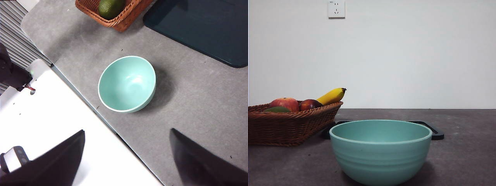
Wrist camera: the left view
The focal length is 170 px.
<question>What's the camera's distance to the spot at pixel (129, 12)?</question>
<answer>405 millimetres</answer>
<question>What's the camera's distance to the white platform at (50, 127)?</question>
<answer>431 millimetres</answer>
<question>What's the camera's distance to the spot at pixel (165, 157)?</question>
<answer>313 millimetres</answer>
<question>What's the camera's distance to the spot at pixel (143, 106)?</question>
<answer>325 millimetres</answer>
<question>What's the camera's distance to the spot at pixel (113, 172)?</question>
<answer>335 millimetres</answer>
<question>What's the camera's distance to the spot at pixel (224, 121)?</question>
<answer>301 millimetres</answer>
